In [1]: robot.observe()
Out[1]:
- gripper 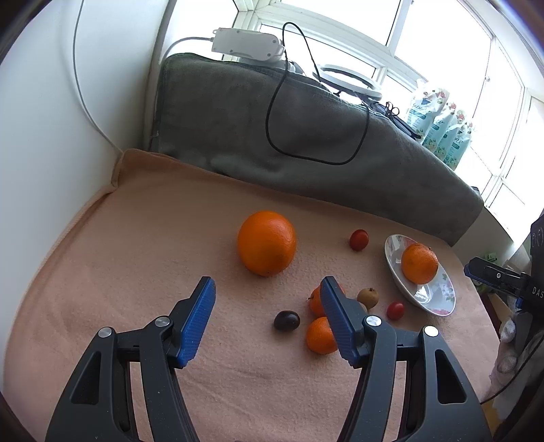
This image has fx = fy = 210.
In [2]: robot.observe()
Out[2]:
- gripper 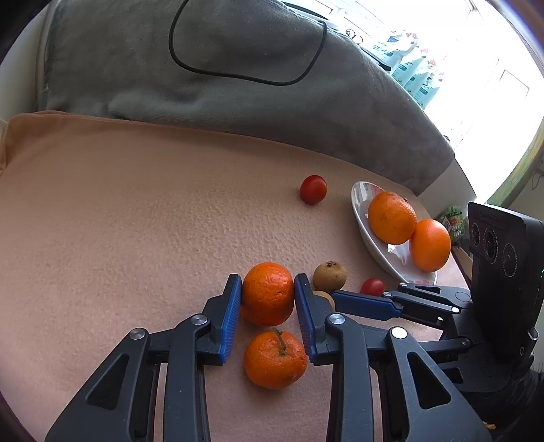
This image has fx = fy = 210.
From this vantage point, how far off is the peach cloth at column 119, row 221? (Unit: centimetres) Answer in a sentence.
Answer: Relative to the camera, the peach cloth at column 119, row 221 sits at a depth of 12.8 centimeters.
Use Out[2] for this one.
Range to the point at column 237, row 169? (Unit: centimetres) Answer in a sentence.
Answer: As far as I can tell, the point at column 237, row 169 is 21.8 centimeters from the camera.
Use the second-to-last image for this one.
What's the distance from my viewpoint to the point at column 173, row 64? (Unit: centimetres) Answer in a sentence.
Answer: The distance between the lens and the point at column 173, row 64 is 22.3 centimeters.
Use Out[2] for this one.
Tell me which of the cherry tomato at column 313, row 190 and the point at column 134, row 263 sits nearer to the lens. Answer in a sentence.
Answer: Between the point at column 134, row 263 and the cherry tomato at column 313, row 190, the nearer to the camera turns out to be the point at column 134, row 263.
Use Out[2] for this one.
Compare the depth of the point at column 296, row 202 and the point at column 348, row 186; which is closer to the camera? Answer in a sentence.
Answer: Of the point at column 348, row 186 and the point at column 296, row 202, the one nearer the lens is the point at column 296, row 202.
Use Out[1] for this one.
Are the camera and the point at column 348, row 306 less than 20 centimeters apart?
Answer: Yes
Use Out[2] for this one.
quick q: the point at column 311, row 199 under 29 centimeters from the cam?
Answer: Yes
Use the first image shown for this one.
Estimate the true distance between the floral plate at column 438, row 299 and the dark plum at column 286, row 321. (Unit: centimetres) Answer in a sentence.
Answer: The direct distance between the floral plate at column 438, row 299 and the dark plum at column 286, row 321 works out to 28.8 centimeters.
